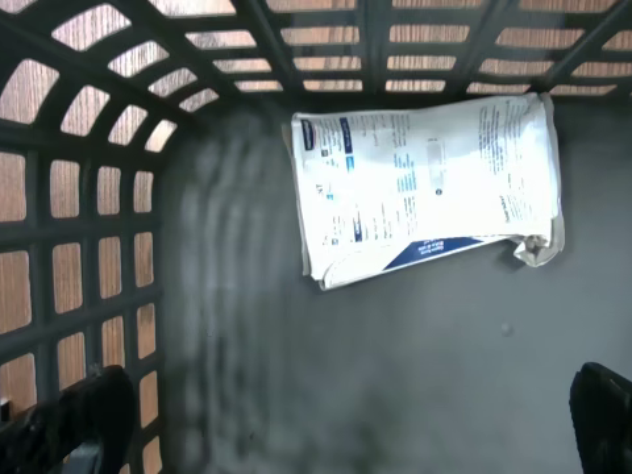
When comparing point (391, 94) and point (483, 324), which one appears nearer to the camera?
point (391, 94)

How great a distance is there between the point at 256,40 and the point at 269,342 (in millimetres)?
147

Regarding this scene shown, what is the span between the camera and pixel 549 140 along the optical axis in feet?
0.597

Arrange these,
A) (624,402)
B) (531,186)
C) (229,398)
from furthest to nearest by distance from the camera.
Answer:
(229,398)
(531,186)
(624,402)

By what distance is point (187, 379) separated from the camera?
0.236 meters

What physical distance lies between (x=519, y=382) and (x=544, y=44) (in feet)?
0.531

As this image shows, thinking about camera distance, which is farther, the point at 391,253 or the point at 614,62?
the point at 391,253

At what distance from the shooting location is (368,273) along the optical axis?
0.201m

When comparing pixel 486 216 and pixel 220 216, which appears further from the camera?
pixel 220 216

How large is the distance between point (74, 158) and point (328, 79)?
0.105 metres

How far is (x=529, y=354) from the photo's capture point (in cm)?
21.1

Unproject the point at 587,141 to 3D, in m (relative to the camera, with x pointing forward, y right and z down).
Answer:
(0.199, 0.135, -0.047)

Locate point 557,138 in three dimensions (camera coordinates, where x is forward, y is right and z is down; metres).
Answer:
(0.200, 0.119, -0.049)

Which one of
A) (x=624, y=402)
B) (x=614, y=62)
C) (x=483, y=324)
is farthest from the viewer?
(x=483, y=324)

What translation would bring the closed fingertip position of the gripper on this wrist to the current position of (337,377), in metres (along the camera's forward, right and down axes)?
(0.130, 0.004, 0.040)

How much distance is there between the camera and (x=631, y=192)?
19.9 centimetres

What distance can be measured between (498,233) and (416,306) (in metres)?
0.056

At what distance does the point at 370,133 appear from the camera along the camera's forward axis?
0.198 m

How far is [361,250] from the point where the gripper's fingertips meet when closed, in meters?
0.111

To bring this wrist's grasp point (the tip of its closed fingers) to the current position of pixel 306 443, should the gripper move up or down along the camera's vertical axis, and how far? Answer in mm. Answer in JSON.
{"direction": "down", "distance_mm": 77}

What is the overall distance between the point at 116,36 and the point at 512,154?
0.535 ft

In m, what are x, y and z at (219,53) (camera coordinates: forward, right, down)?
(0.161, -0.035, -0.068)

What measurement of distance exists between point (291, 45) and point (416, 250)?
103 millimetres

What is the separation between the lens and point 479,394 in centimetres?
21.5

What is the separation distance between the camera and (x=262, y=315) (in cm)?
22.8

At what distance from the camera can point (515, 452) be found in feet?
0.705

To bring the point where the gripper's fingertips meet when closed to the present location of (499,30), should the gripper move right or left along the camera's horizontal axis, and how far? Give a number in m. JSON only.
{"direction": "right", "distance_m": 0.053}
